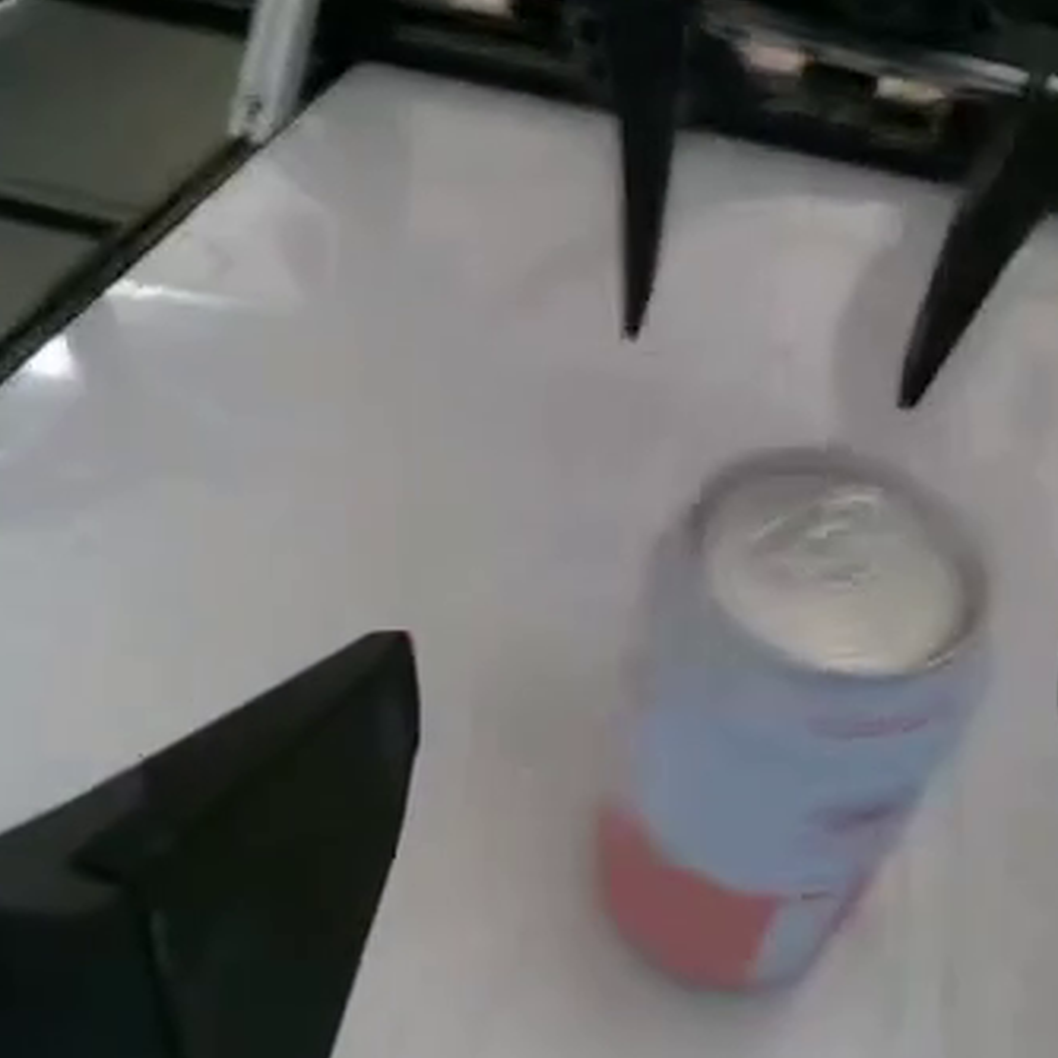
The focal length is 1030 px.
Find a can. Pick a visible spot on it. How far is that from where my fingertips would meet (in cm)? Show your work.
Where the fingertips would meet: pixel (744, 691), depth ≈ 10.9 cm
Can: pixel (815, 616), depth ≈ 16.7 cm
Ahead = object depth − fingertip depth = 16.7 − 10.9 = 5.8 cm
Right of the fingertips ≈ 1.7 cm
Down from the fingertips ≈ -0.2 cm
Total distance = √(ahead² + right² + down²) = √(5.8² + 1.7² + (-0.2)²) = 6.0 cm
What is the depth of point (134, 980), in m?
0.057
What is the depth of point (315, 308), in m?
0.410
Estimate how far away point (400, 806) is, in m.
0.100
